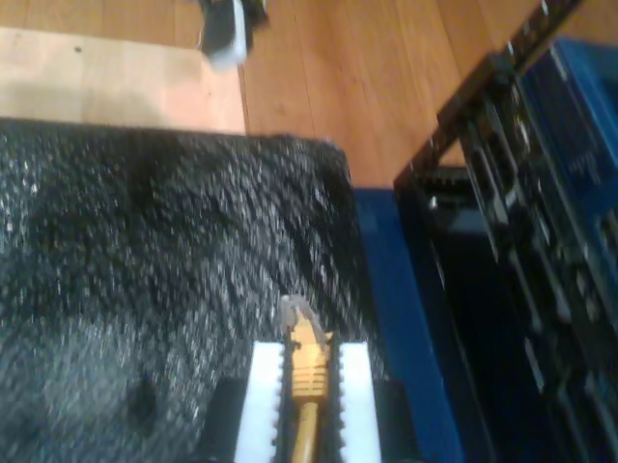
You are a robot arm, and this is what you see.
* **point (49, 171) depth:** 48.4 cm
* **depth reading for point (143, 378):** 44.1 cm
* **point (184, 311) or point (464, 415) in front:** point (184, 311)
